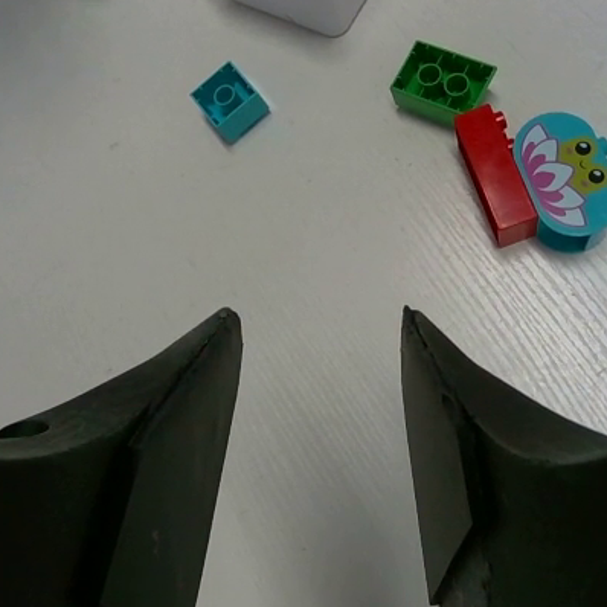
1. Before the grasp: does the green brick fit within a 0.098 m grip aperture?
Yes
2. Quick one: depth of the green brick in metres? Roughly is fine. Just the number.
0.32
